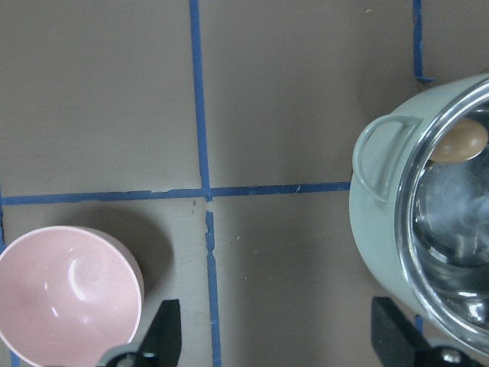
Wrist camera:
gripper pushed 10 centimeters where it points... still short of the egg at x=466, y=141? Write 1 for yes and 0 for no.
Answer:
1
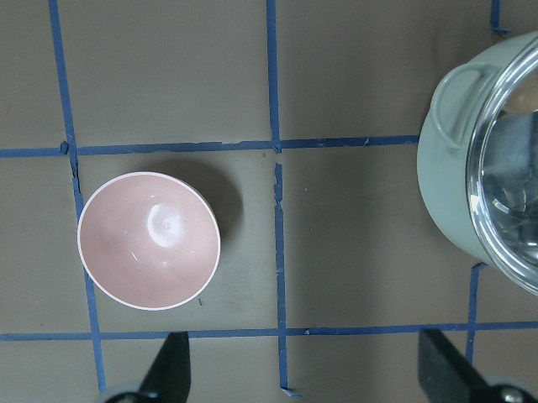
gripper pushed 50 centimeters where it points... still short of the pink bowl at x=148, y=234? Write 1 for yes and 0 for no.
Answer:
0
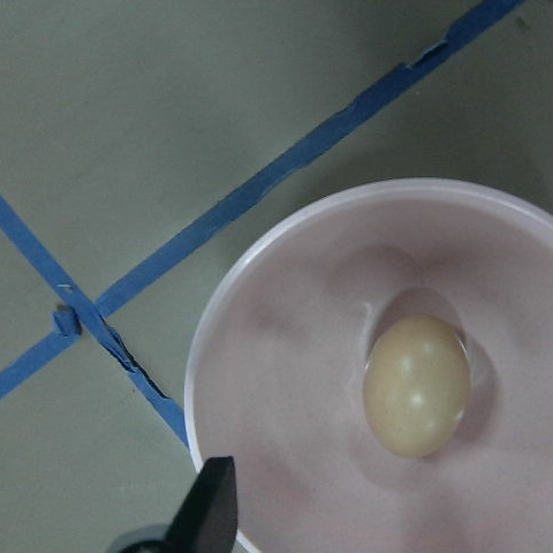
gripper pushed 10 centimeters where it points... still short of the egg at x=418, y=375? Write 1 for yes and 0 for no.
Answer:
0
